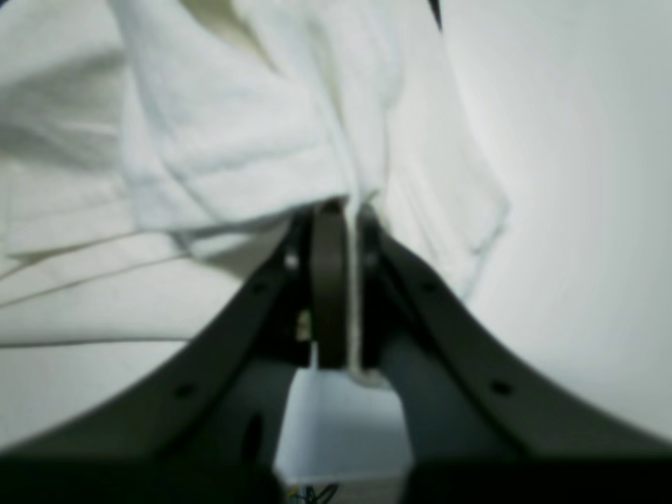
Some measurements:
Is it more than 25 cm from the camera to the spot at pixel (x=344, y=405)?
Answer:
No.
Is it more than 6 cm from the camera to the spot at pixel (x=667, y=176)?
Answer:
Yes.
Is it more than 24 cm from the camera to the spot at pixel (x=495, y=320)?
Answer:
No.
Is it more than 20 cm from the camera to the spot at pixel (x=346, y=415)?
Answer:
No.
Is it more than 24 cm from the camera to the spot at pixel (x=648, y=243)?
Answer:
No.
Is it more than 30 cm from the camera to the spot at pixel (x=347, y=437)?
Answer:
No.
